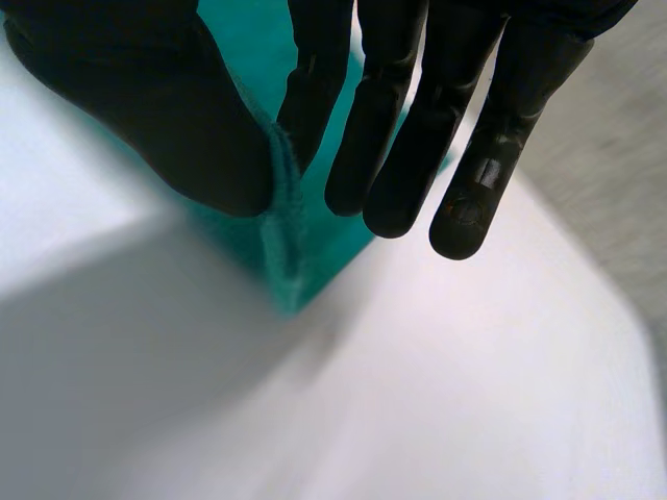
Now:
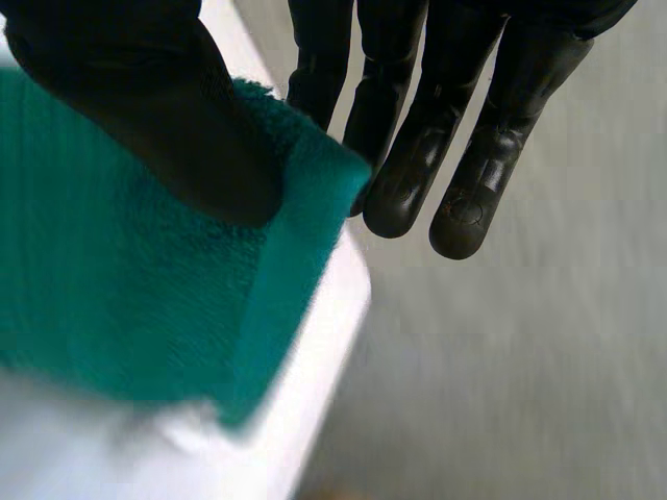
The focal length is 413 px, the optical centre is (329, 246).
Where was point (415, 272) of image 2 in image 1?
out of view
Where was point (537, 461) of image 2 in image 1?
out of view
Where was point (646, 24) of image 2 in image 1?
out of view
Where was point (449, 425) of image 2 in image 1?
out of view
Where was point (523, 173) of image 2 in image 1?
out of view
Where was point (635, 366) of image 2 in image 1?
out of view
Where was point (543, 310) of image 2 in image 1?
out of view
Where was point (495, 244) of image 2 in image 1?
out of view
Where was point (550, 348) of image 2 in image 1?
out of view
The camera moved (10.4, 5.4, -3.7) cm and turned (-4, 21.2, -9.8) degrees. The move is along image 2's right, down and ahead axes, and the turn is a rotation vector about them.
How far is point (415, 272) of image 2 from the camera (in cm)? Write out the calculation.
Same point in image 1: out of view, so can't triangulate
Estimated depth ≈ 70.4 cm
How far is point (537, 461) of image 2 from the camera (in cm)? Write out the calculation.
Same point in image 1: out of view, so can't triangulate
Estimated depth ≈ 76.7 cm
